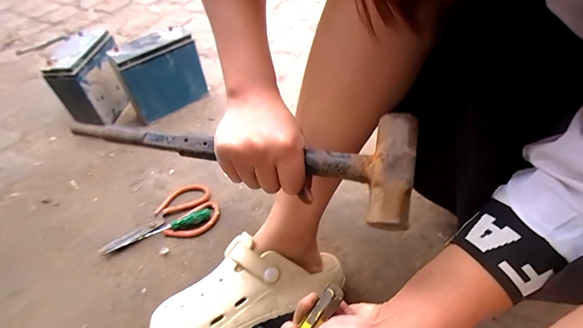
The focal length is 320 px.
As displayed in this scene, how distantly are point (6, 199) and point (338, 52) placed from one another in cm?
73.9

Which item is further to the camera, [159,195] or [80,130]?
[159,195]

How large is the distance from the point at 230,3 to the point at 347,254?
39.7cm

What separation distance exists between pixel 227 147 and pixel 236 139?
11 mm

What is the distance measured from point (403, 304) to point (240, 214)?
0.35m

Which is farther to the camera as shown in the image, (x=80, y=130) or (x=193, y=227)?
(x=193, y=227)

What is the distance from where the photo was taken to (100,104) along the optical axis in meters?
0.74

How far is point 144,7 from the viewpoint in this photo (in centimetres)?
124.5

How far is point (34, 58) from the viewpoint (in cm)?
103.9

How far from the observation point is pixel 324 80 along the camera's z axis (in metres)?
0.33

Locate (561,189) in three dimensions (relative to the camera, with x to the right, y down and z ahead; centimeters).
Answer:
(22.4, 2.1, 26.6)

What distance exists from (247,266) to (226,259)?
3.3cm

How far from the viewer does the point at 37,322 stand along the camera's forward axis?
18.95 inches

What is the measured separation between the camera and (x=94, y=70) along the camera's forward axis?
0.72 meters

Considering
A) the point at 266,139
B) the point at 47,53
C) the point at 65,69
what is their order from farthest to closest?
the point at 47,53
the point at 65,69
the point at 266,139

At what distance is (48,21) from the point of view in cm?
122.6

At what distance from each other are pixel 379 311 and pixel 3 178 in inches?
31.34

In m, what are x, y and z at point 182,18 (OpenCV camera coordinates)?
(-0.395, -0.528, 1.166)

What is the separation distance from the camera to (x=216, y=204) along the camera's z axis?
593mm

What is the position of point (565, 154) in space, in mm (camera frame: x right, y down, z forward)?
(220, -8, 258)

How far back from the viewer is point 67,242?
0.57 m

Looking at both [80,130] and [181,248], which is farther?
[181,248]

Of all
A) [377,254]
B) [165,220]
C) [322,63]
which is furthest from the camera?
[165,220]
